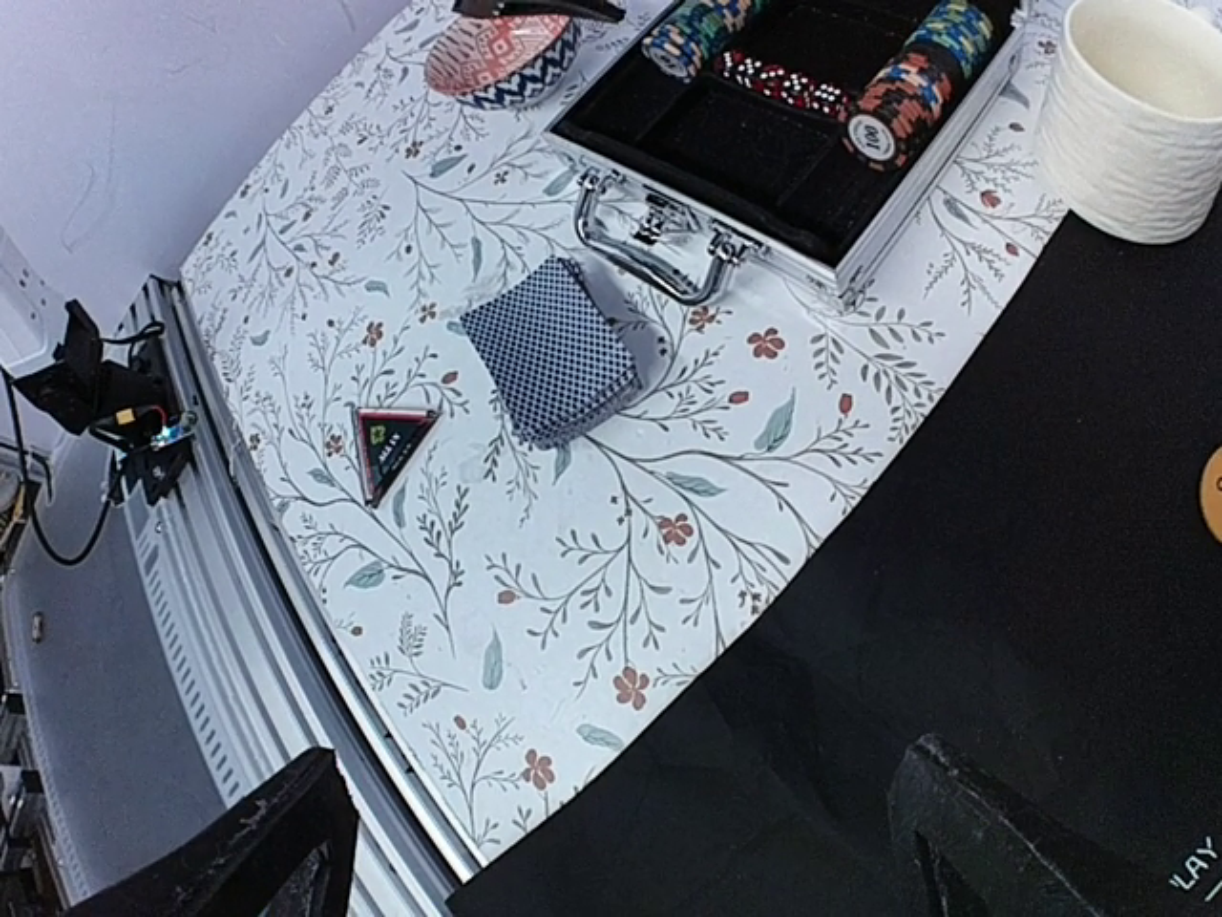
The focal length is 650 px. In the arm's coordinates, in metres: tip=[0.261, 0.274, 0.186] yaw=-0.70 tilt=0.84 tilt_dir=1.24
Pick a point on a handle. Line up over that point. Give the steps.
Handle: pixel (728, 249)
Where the gripper would land: (785, 706)
Offset right in the picture: about -0.001 m
Offset up in the picture: about 0.199 m
Picture right, in the arm's axes = (cos(yaw), sin(yaw)) = (cos(-0.70), sin(-0.70)) = (0.765, -0.644)
Picture up, in the arm's axes = (-sin(yaw), cos(yaw)) = (0.644, 0.765)
Move = offset right * picture right + offset up * picture up = -0.001 * (0.765, -0.644) + 0.199 * (0.644, 0.765) = (0.127, 0.153) m
New position = tip + move = (0.261, 0.274) + (0.127, 0.153) = (0.388, 0.427) m
Length of the move = sqrt(0.127^2 + 0.153^2) = 0.199 m
Lined up before the move (within 0.02 m)? 0.199 >= 0.02, so no
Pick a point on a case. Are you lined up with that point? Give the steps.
Case: pixel (732, 170)
Where the gripper would land: (785, 706)
Offset right in the picture: about 0.003 m
Offset up in the picture: about 0.267 m
Picture right, in the arm's axes = (cos(yaw), sin(yaw)) = (cos(-0.70), sin(-0.70)) = (0.765, -0.644)
Picture up, in the arm's axes = (-sin(yaw), cos(yaw)) = (0.644, 0.765)
Move = offset right * picture right + offset up * picture up = 0.003 * (0.765, -0.644) + 0.267 * (0.644, 0.765) = (0.174, 0.202) m
New position = tip + move = (0.261, 0.274) + (0.174, 0.202) = (0.435, 0.476) m
Length of the move = sqrt(0.174^2 + 0.202^2) = 0.267 m
Lined up (within 0.02 m)? 0.267 >= 0.02, so no
